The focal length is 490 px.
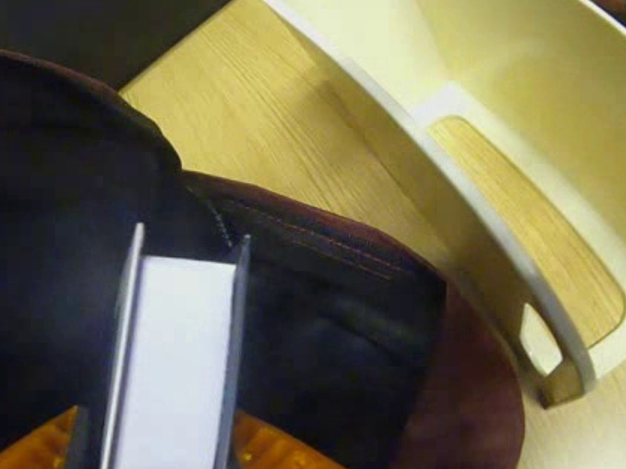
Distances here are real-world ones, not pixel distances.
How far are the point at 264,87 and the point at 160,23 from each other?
142mm

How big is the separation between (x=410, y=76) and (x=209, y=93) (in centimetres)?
22.3

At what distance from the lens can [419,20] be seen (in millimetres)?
261

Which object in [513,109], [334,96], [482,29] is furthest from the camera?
[334,96]

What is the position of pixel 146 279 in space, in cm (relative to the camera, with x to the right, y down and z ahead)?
(-4.6, 1.5, 12.9)

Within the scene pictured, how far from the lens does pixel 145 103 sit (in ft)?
1.526

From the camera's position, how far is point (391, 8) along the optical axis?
0.244m

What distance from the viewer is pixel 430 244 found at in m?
0.299

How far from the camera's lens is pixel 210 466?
4.32 inches

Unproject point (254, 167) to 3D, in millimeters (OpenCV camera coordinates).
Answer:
(-46, -61, 380)

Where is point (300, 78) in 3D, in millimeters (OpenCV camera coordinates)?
(-4, -153, 403)

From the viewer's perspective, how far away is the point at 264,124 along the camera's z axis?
1.300 ft

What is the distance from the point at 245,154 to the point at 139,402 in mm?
306

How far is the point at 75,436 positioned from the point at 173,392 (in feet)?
0.104

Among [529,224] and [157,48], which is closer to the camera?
[529,224]

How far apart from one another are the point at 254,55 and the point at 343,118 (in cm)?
14.1

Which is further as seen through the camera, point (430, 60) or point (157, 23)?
point (157, 23)

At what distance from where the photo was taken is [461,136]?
0.995 ft

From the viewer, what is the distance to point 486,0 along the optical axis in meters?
0.197

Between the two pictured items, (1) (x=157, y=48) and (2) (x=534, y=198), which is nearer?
(2) (x=534, y=198)

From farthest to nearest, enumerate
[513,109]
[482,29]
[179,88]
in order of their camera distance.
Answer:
[179,88] > [513,109] > [482,29]

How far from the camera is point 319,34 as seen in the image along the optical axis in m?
0.162

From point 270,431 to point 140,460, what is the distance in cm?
3.9
